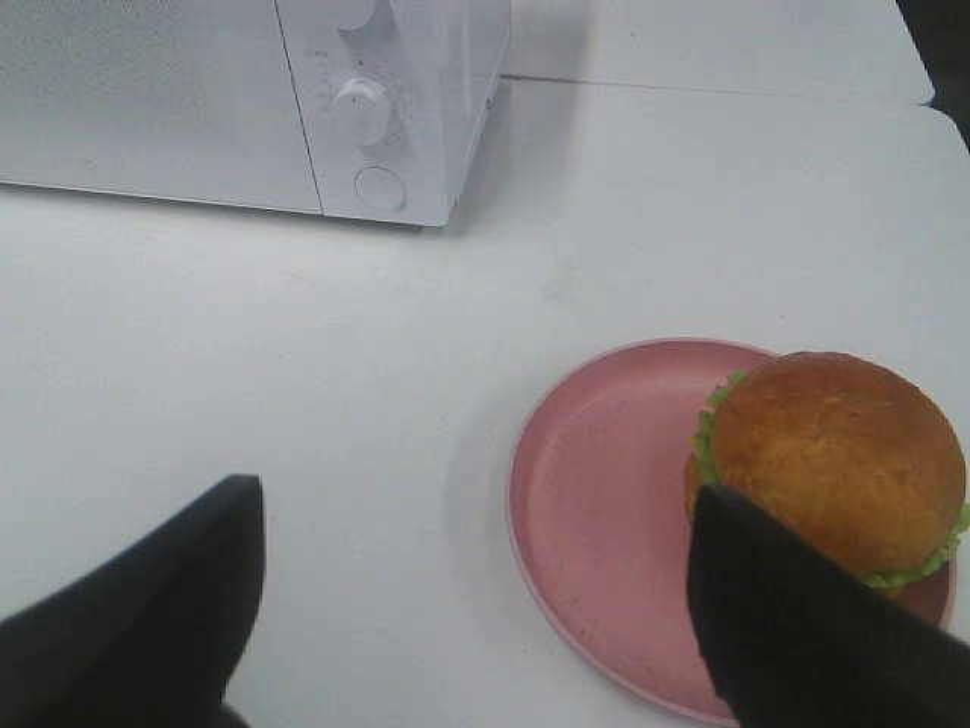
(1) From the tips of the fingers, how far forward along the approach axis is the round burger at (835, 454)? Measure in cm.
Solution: 15.9cm
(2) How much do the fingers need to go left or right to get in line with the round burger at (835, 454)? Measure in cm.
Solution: Right by 14.1cm
